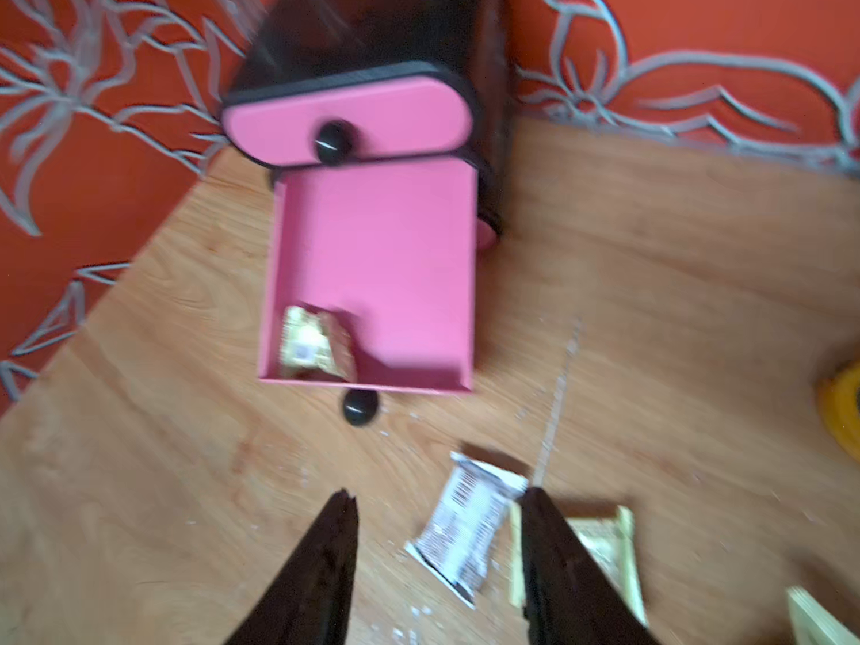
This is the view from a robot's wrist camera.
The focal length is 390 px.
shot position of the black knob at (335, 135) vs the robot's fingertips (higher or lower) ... Higher.
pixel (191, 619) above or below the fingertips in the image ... Below.
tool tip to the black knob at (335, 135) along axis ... 20 cm.
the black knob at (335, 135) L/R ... Left.
